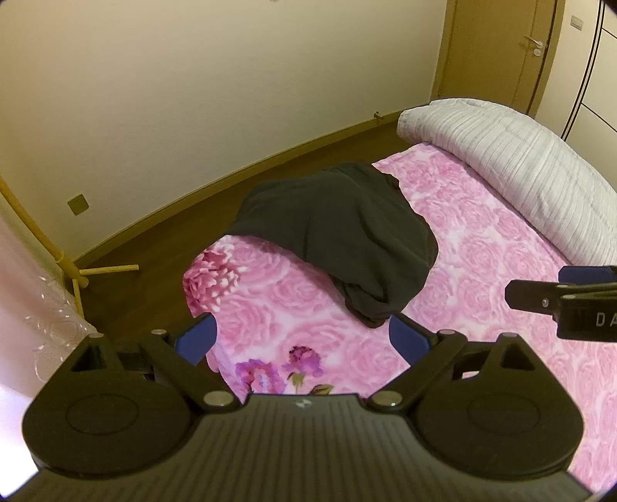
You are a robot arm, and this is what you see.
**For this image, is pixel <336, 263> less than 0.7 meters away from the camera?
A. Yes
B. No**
A

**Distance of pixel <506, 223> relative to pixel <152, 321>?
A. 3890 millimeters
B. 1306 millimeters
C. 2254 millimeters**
B

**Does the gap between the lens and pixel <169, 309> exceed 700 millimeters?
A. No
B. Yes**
B

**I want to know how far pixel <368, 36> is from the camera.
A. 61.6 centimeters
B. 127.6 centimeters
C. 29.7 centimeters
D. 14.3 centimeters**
B

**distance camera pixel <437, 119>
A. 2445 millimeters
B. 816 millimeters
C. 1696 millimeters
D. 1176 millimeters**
B

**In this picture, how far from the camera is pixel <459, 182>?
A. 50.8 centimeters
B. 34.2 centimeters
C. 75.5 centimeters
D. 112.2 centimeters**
C

